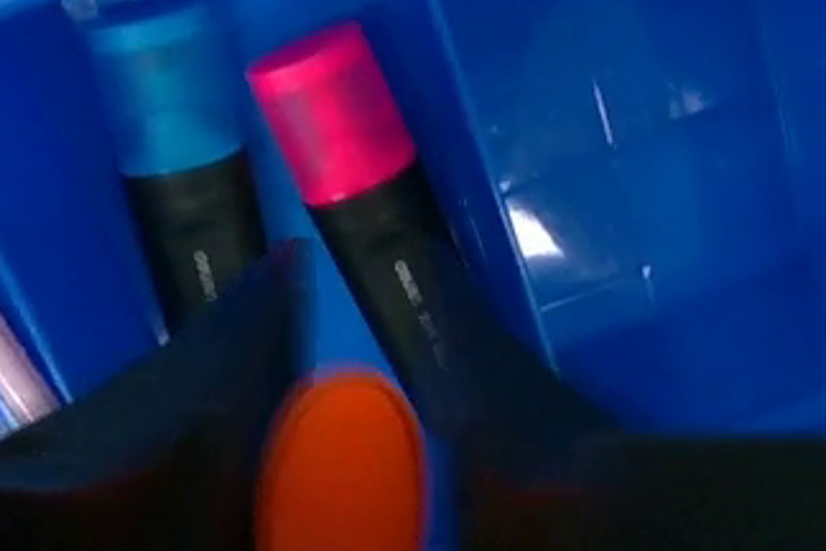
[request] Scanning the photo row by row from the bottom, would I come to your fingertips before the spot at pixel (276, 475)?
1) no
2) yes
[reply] 1
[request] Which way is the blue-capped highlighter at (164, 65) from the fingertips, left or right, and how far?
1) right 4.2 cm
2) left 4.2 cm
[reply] 2
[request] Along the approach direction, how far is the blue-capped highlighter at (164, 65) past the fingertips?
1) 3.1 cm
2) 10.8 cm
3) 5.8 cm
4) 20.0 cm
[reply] 3
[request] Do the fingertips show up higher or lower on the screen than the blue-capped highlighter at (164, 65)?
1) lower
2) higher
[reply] 1
